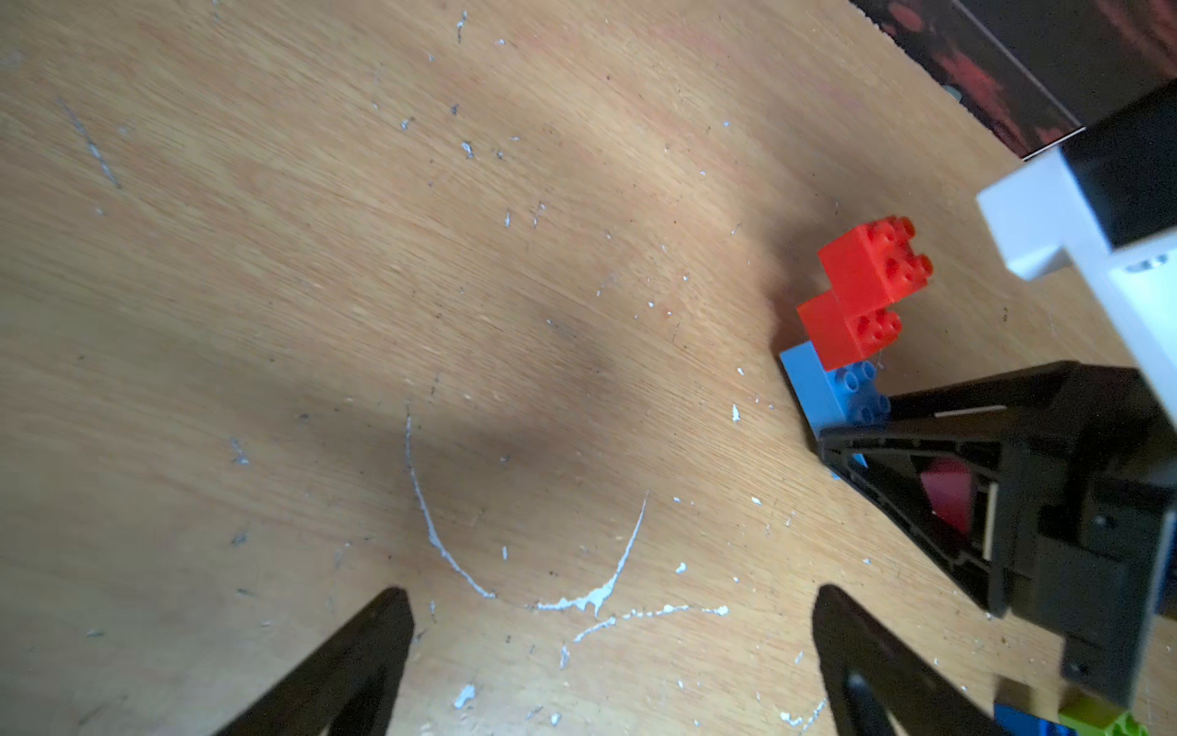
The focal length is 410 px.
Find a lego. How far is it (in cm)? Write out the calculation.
Pixel: (876, 272)
Edges: (857, 226), (894, 303)
Apparent size = √((894 - 857)² + (303 - 226)²) = 85 px
Actual size ≈ 3.2 cm
Depth = focal length × actual size / apparent size = 410 × 3.2 / 85 = 15.4 cm
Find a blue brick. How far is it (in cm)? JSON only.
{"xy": [840, 400], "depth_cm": 19.1}
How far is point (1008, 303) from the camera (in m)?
0.322
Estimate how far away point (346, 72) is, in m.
0.167
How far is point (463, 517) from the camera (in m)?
0.147
